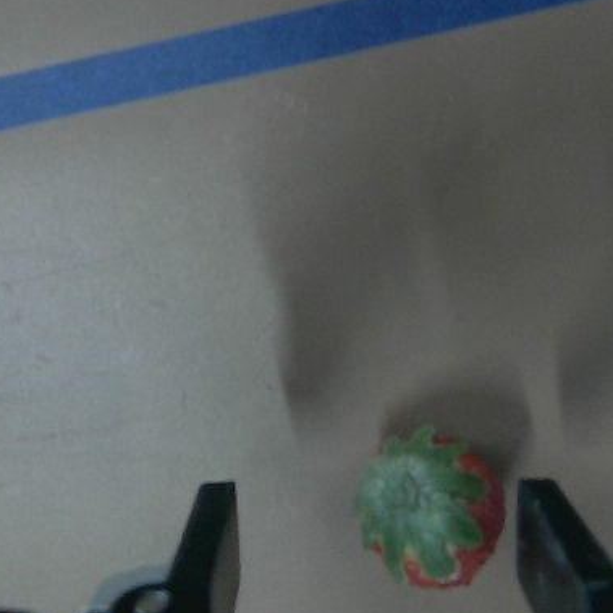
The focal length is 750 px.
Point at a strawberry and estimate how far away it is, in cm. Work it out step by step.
Location: (431, 498)
Edge pixels: (368, 467), (491, 554)
Span in pixels = sqrt((491 - 368)**2 + (554 - 467)**2) = 151 px
True span ~ 3.1 cm
Depth = focal length * true span / span in pixels = 750 * 3.1 / 151 = 15.4 cm
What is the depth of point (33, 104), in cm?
15.0
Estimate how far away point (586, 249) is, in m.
0.16
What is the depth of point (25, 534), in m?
0.18
